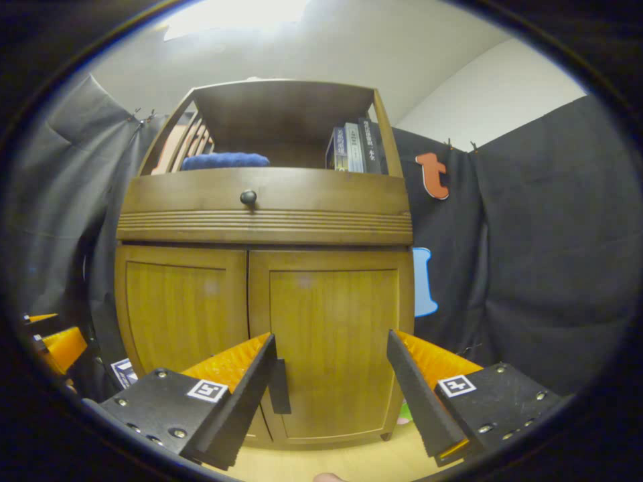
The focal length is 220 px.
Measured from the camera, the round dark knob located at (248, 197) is 0.300 metres away.
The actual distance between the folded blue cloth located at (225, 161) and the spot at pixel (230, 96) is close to 0.403 metres.
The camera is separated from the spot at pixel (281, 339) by 0.292 metres.
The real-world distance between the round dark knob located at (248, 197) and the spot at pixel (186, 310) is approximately 0.227 metres.
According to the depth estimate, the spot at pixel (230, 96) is 0.494 metres from the camera.
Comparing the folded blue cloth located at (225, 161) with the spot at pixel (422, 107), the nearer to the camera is the folded blue cloth located at (225, 161).
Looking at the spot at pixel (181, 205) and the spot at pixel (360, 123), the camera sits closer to the spot at pixel (181, 205).
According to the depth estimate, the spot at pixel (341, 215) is 0.329 metres from the camera.
